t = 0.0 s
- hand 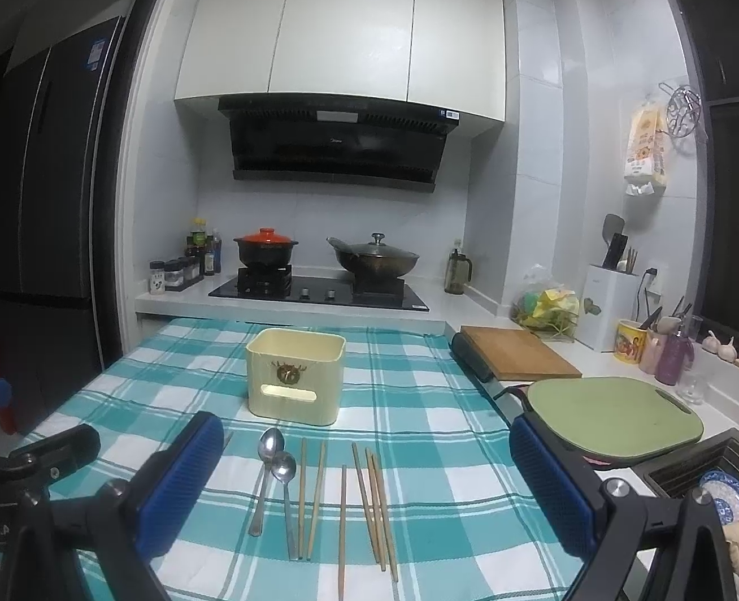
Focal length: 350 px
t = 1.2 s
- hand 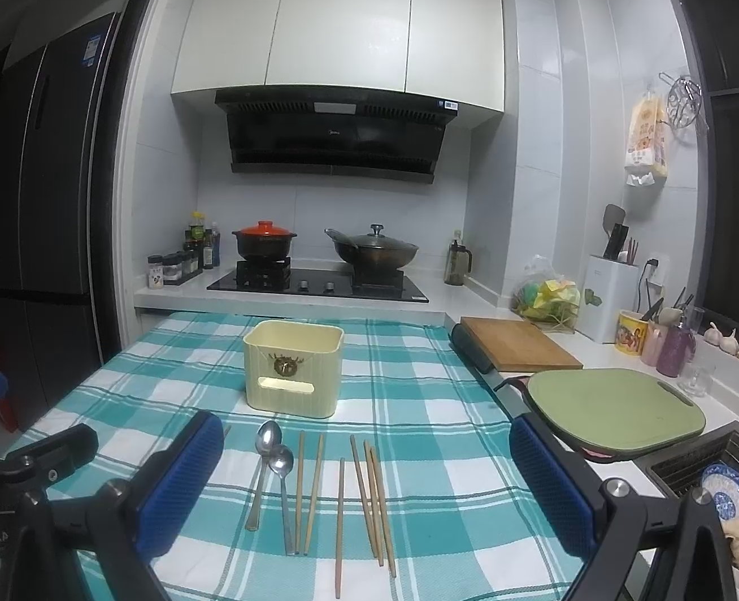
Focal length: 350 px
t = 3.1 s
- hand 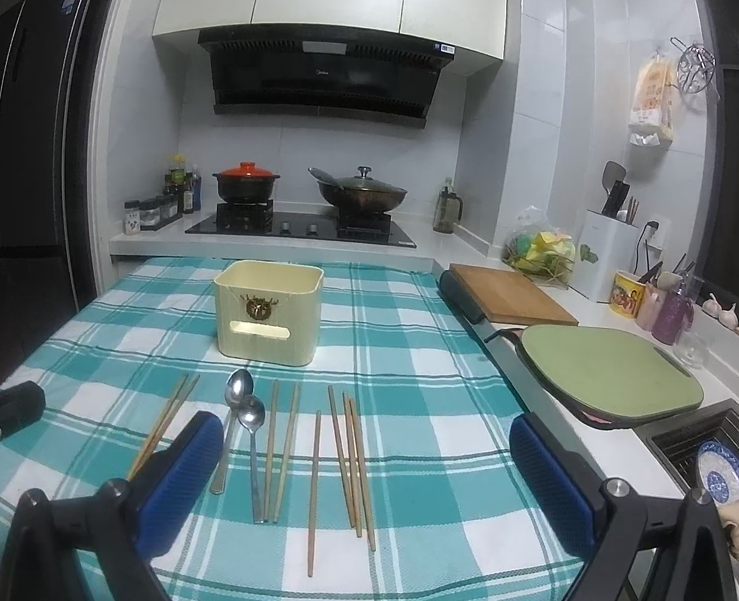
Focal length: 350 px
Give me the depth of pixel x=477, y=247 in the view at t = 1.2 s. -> Approx. 1387 millimeters.
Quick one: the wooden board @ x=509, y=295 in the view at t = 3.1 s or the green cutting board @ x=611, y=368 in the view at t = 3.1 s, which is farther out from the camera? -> The wooden board.
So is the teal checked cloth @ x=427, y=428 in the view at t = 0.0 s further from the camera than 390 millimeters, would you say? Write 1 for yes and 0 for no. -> 1
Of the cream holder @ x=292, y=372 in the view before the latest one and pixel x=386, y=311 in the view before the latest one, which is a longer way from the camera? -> Pixel x=386, y=311 in the view before the latest one.
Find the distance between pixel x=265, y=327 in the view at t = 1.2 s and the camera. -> Approx. 633 millimeters.
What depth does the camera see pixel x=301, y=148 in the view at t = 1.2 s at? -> Approx. 1293 millimeters.
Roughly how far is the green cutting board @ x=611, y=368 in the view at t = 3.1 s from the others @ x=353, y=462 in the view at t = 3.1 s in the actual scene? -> Approx. 444 millimeters.
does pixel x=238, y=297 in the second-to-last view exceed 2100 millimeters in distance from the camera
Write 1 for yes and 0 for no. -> 0
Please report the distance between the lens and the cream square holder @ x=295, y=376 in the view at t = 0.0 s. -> Approx. 538 millimeters.
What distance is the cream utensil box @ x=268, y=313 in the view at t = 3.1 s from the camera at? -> Approx. 488 millimeters.
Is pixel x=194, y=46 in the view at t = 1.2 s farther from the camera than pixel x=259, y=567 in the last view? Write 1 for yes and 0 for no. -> 1
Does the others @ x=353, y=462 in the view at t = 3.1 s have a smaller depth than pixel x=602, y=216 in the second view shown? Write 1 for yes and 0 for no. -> 1
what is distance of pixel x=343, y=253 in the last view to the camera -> Approx. 967 millimeters.
